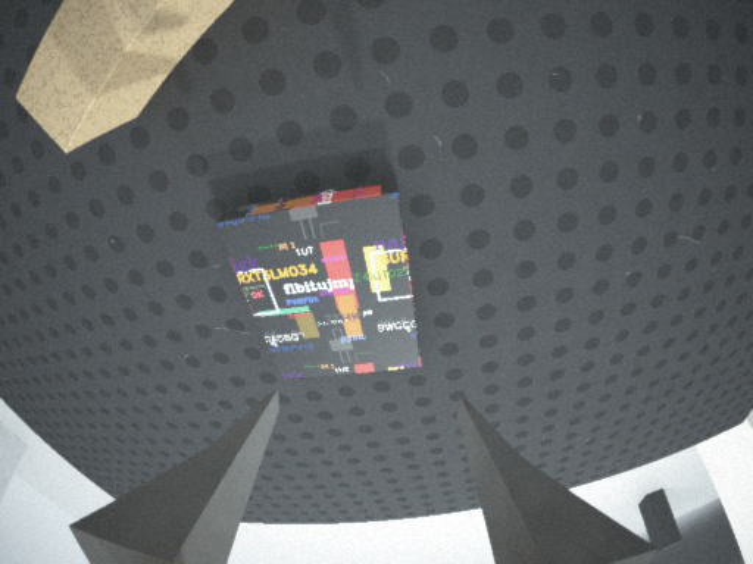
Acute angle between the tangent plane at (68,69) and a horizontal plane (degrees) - 0°
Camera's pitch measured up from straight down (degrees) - 35°
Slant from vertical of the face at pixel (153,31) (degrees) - 0°
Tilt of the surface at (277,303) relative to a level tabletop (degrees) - 0°
